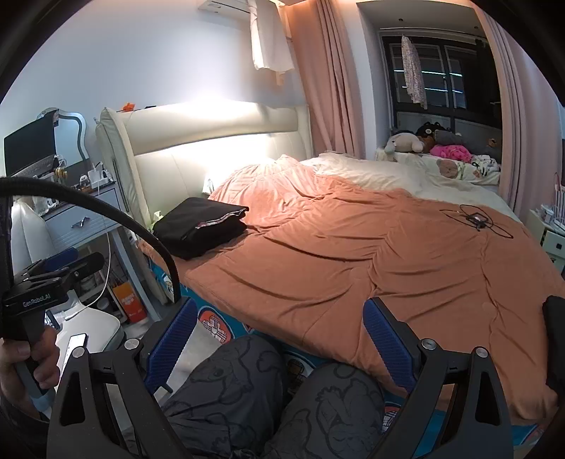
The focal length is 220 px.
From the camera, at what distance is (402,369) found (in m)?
0.07

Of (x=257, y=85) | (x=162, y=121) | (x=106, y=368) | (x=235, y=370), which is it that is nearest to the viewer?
(x=106, y=368)

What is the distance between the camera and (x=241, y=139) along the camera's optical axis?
131.4cm

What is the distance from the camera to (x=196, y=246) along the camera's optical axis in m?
0.57

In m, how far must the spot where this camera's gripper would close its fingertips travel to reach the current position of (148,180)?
1.09

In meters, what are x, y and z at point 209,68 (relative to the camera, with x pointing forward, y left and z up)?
(1.099, 0.461, 1.131)

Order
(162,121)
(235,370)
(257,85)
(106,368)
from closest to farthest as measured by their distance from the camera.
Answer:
(106,368), (235,370), (162,121), (257,85)

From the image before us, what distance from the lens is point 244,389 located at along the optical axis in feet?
0.83

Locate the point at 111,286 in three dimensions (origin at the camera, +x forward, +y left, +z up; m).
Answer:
(0.915, 0.873, -0.229)

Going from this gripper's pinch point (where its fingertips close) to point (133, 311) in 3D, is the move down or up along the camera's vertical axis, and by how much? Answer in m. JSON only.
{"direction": "down", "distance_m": 0.327}

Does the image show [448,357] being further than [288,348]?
No

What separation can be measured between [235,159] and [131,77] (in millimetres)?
868

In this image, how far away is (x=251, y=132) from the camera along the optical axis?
1373mm

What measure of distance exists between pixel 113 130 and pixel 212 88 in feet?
2.42

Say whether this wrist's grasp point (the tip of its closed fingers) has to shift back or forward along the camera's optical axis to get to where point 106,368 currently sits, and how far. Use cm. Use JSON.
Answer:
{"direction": "back", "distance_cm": 6.9}

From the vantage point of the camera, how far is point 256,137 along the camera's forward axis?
4.536ft

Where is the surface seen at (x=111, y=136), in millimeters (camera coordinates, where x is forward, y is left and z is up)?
(713, 750, 466)

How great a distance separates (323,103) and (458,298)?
1568mm

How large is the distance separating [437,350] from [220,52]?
1735mm

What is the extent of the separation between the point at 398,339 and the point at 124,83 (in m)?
1.51

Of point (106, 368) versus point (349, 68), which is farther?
point (349, 68)

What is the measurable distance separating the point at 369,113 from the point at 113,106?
160.2 cm

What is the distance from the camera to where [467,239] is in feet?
1.48

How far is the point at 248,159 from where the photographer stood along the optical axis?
1348mm

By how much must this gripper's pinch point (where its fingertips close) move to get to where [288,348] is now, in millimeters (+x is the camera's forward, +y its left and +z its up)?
(233, -13, -148)

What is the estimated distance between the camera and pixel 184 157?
1073mm
